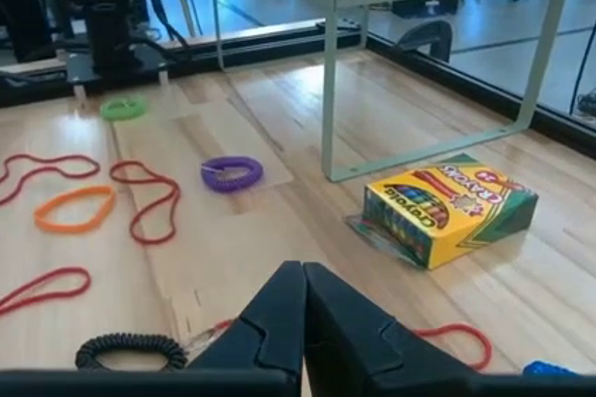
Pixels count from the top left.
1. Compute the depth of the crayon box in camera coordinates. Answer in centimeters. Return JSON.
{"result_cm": 30.8}
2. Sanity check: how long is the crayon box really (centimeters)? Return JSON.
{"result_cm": 11.6}
